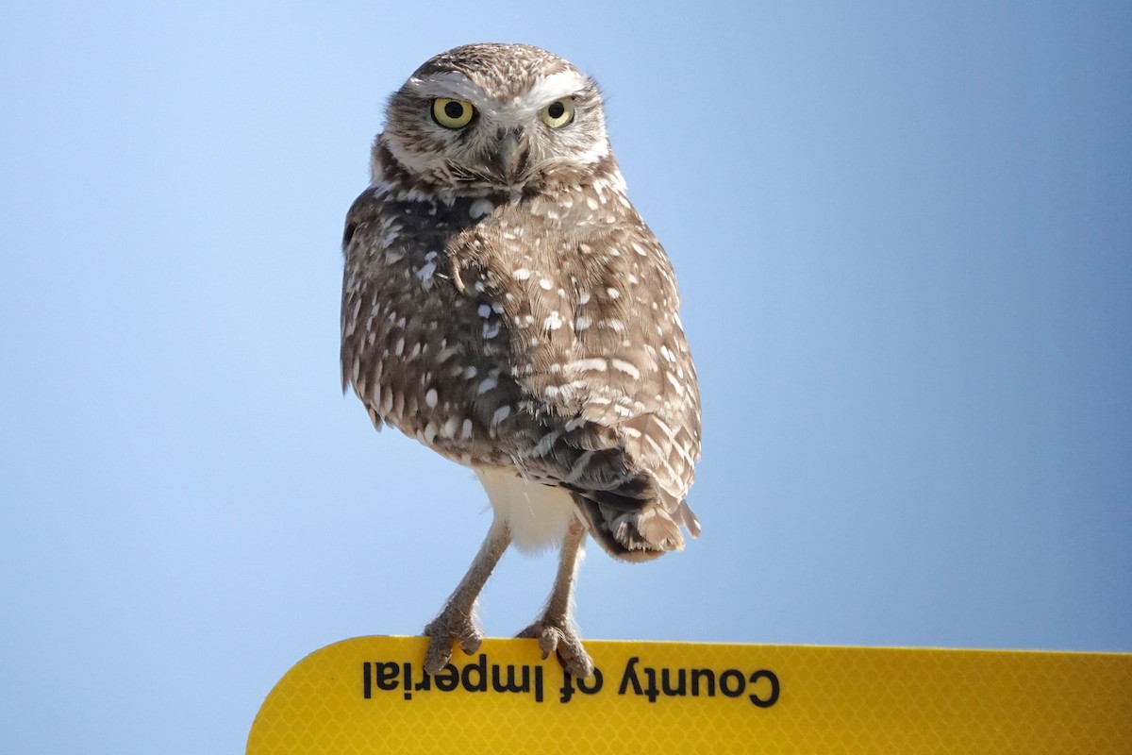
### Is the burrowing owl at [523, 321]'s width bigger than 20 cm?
No

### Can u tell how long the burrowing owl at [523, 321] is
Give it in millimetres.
223

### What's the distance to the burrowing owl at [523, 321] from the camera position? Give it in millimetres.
649

